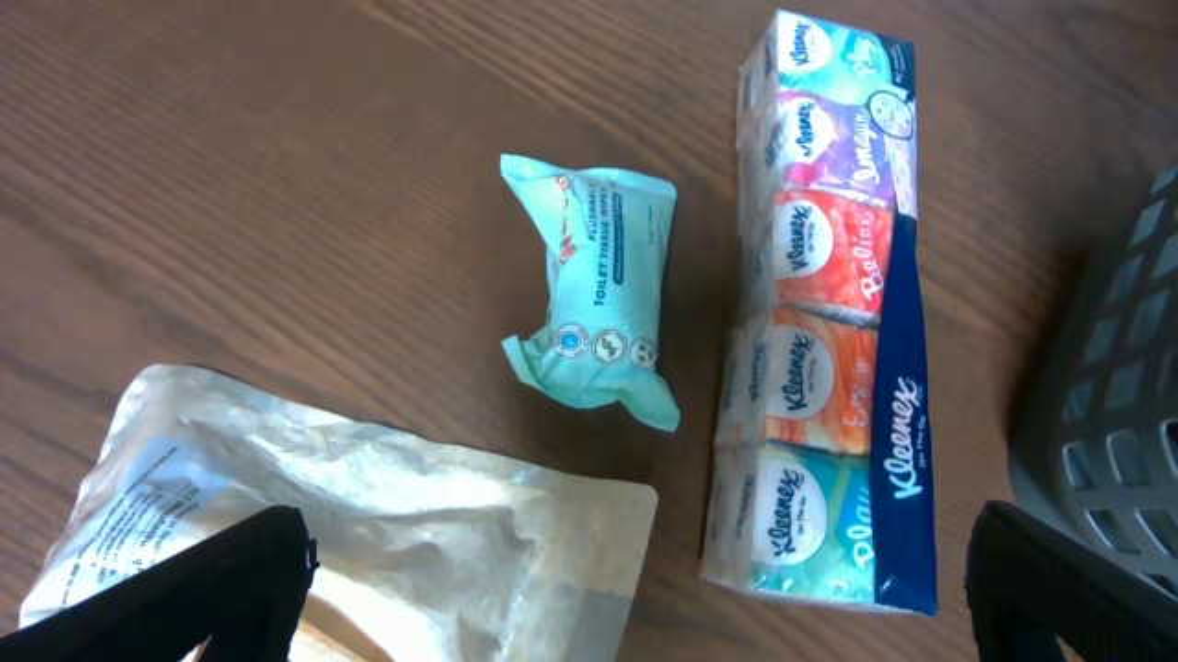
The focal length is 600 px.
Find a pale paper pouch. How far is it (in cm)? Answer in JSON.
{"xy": [350, 525], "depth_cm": 22.5}
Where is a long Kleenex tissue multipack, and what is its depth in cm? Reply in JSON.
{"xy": [831, 315], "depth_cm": 23.2}
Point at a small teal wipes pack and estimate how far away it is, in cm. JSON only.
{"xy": [593, 285], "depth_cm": 24.1}
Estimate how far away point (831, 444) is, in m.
0.22
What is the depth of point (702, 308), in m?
0.29
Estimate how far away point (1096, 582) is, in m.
0.07
